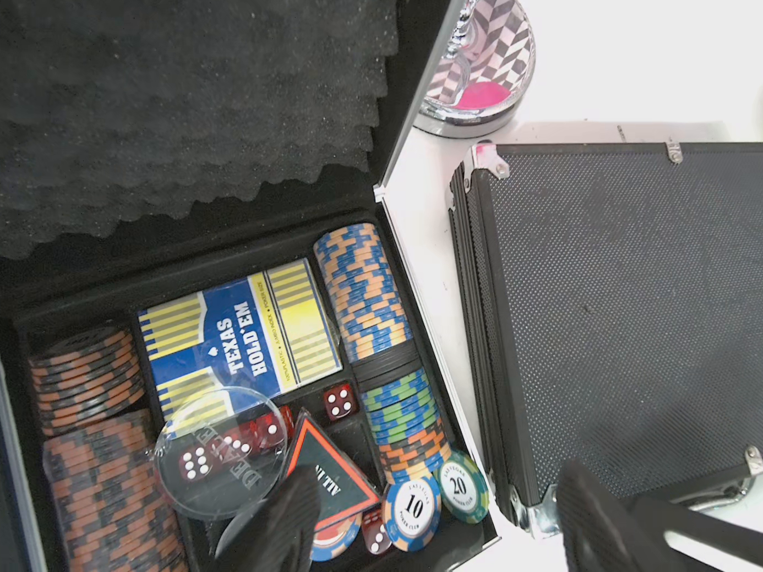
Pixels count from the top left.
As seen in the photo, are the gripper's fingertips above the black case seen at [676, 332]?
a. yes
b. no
b
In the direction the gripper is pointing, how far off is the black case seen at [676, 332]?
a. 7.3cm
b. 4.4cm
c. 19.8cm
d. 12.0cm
d
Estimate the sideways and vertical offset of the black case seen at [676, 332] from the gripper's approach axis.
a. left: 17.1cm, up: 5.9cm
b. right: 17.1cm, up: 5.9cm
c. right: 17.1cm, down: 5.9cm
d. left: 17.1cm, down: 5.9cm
c
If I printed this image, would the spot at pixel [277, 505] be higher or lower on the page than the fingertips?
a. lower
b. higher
a
